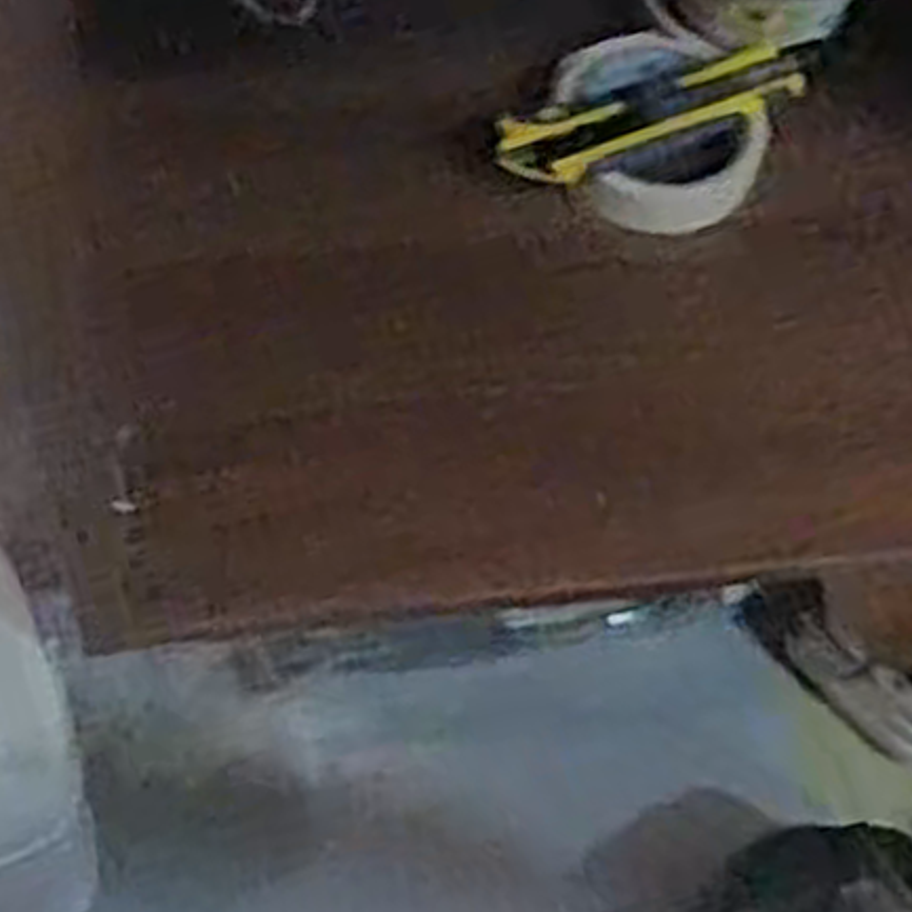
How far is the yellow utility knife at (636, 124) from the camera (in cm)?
74.5
